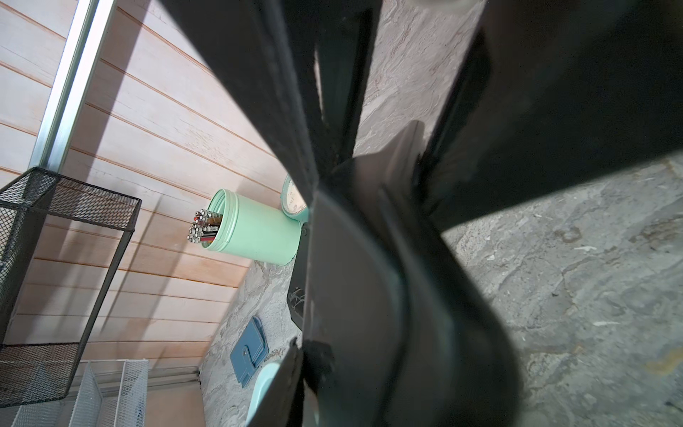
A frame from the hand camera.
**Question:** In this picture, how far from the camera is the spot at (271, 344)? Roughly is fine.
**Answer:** 0.45 m

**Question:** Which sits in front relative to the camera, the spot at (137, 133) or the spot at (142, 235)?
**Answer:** The spot at (137, 133)

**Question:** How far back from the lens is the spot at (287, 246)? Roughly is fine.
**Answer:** 0.46 m

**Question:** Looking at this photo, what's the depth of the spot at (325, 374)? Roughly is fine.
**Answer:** 0.07 m

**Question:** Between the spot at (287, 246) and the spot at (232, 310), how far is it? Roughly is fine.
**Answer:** 0.26 m

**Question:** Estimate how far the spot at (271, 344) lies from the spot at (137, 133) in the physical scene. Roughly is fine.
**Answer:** 0.43 m

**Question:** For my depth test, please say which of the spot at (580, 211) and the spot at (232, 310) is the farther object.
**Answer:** The spot at (232, 310)

